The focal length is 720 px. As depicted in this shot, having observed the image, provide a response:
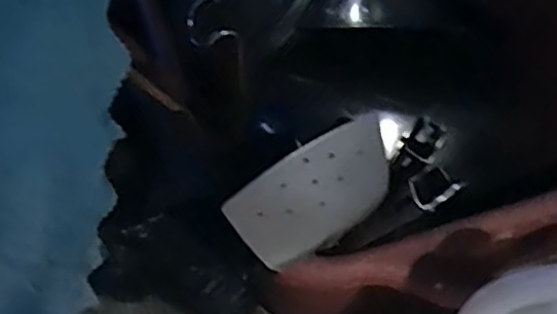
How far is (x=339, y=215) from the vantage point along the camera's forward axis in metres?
0.35

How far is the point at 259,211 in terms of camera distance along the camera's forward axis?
1.066 feet

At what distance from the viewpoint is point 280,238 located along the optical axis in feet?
1.13

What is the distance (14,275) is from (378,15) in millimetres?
392

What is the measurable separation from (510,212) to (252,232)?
0.22 metres

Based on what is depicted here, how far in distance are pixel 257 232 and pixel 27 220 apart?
4.52 inches

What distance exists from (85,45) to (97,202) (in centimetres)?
10.0

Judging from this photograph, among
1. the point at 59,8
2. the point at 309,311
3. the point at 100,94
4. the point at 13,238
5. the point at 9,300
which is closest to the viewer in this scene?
the point at 59,8

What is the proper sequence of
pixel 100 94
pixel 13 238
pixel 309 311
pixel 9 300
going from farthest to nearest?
1. pixel 309 311
2. pixel 9 300
3. pixel 13 238
4. pixel 100 94

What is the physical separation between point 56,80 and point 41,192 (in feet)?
0.23

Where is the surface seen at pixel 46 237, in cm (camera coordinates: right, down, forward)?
(-11.8, 4.1, 37.3)

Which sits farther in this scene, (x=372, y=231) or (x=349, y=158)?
(x=372, y=231)

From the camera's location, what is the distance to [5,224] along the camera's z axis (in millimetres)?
354

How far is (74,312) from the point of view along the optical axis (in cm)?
43.1

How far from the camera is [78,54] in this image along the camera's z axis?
11.66 inches

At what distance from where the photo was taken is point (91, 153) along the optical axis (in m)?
0.34

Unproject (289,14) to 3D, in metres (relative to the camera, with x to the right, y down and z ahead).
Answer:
(0.008, -0.107, 0.545)

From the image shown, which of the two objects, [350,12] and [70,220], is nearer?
[70,220]

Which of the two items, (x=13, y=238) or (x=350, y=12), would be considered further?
(x=350, y=12)

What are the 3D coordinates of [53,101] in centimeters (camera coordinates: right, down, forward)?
(-9.2, -2.3, 30.1)

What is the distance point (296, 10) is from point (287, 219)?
0.25 m

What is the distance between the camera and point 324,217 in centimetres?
34.7

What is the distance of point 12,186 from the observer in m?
0.33
